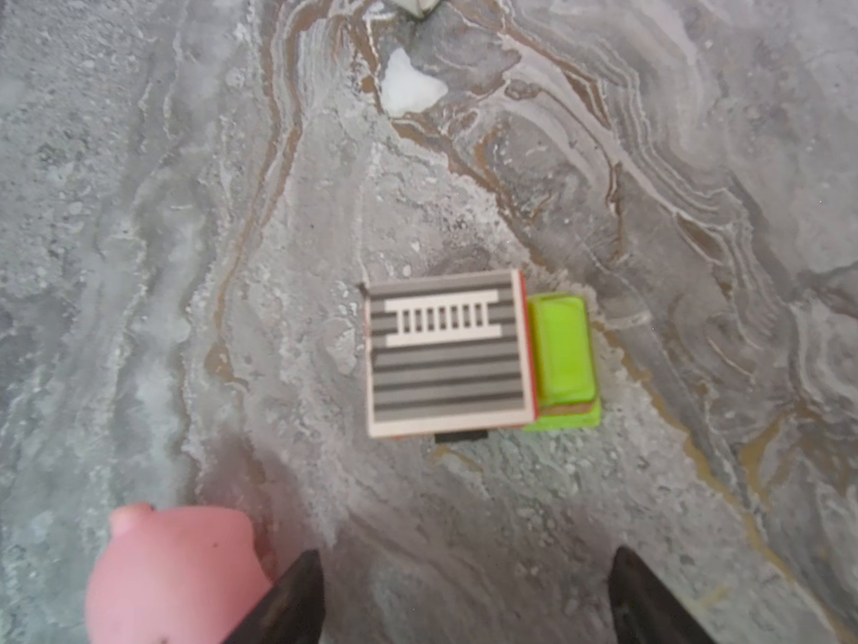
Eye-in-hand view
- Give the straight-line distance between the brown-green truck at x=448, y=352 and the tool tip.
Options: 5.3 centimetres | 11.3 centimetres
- 5.3 centimetres
